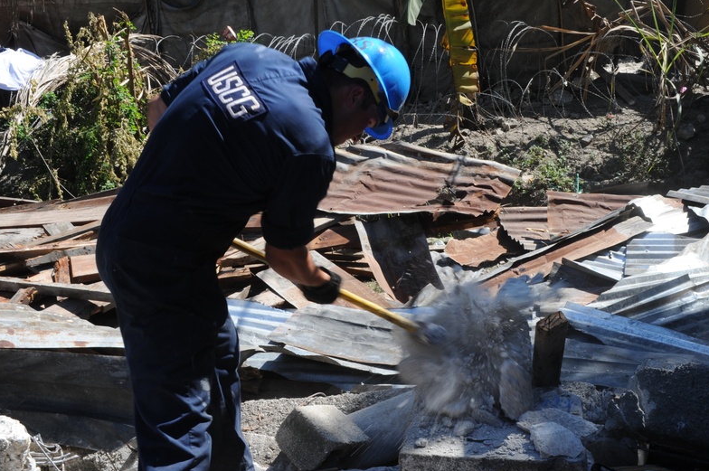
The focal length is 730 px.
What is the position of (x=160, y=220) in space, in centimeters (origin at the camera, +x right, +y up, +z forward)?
(-72, 6, 273)

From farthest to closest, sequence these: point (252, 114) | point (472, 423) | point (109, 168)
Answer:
point (109, 168)
point (472, 423)
point (252, 114)

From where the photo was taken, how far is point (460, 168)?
24.0ft

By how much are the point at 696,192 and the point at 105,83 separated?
6538 millimetres

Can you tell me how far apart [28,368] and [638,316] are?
149 inches

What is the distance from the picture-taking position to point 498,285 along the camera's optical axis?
18.5 feet

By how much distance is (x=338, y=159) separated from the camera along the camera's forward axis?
737cm

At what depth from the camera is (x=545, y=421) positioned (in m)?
3.16

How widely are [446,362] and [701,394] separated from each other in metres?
1.09

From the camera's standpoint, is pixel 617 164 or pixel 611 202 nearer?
pixel 611 202

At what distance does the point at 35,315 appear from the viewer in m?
4.68

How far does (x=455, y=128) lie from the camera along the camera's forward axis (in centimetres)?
948

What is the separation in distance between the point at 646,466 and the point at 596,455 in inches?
9.1

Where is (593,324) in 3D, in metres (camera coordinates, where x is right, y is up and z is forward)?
(1.50, -0.55, 4.57)

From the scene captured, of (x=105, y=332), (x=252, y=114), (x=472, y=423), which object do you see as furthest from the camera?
(x=105, y=332)

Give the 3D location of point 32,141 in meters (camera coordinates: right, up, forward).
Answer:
(-3.86, 1.13, 8.84)

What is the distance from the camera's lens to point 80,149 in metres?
8.55

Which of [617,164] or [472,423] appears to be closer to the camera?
[472,423]

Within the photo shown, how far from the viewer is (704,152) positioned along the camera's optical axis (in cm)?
911

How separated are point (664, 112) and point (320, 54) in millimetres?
7151

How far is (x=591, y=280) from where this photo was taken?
5.76 metres

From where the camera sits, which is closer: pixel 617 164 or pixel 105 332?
pixel 105 332

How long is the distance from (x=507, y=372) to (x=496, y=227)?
4153mm
